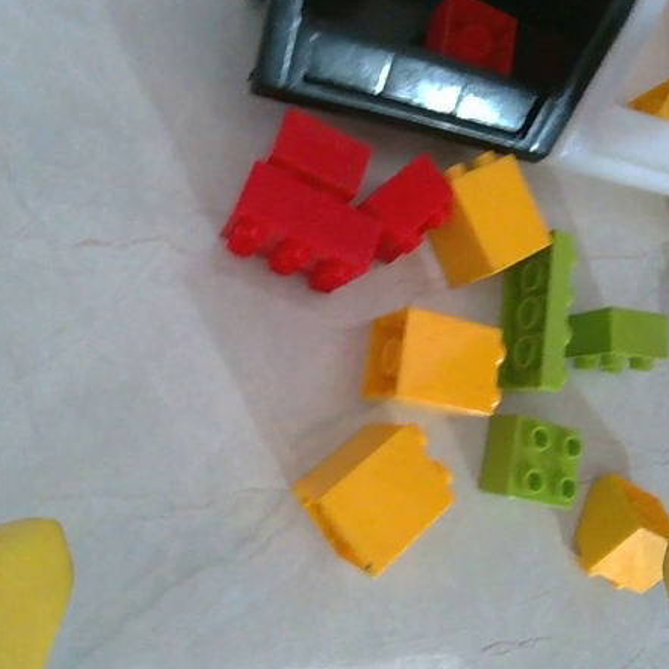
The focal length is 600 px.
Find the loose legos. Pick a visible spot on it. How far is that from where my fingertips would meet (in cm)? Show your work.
Where the fingertips would meet: at (366, 548), depth ≈ 9.3 cm
Loose legos: at (433, 360), depth ≈ 20.4 cm
Ahead = object depth − fingertip depth = 20.4 − 9.3 = 11.1 cm
Right of the fingertips ≈ 2.4 cm
Down from the fingertips ≈ -2.3 cm
Distance = √(ahead² + right² + down²) = √(11.1² + 2.4² + (-2.3)²) = 11.6 cm
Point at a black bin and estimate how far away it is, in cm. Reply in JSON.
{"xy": [401, 79], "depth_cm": 20.7}
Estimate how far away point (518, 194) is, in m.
0.228
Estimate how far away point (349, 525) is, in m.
0.185
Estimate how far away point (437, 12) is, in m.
0.248
